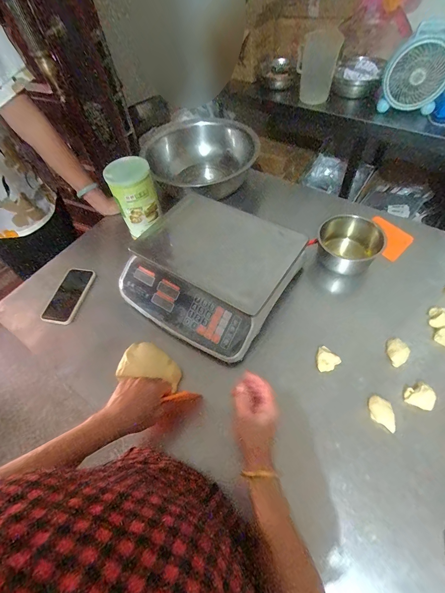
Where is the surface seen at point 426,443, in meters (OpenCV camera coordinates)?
(0.329, 0.237, 0.459)

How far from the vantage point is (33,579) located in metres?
0.17

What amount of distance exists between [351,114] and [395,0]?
470 mm

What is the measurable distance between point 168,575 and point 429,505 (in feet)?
1.39

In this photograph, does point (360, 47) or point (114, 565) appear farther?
point (360, 47)

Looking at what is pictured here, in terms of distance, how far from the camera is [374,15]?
4.049 feet

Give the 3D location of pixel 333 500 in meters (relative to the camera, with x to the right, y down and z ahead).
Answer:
(0.169, 0.313, 0.436)

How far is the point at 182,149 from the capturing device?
91.7 cm

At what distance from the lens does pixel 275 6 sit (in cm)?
129.3

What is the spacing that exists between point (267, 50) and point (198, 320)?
4.706 feet

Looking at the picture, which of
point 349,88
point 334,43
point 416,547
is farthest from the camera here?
point 349,88

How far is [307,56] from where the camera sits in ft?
3.69

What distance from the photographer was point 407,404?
0.50 meters

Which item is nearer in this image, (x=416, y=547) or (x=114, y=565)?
(x=114, y=565)

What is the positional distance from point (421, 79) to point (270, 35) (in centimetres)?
72.3

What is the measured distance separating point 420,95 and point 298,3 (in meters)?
0.74

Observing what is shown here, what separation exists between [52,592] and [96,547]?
0.107ft

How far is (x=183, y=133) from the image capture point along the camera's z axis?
90.7 cm

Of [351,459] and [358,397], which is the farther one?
[358,397]

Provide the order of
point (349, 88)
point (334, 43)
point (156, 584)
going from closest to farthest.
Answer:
point (156, 584) → point (334, 43) → point (349, 88)

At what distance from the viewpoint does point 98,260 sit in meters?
0.88

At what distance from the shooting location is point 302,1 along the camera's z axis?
1276 millimetres

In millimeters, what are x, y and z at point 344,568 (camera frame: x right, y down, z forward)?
(167, 373, 391)
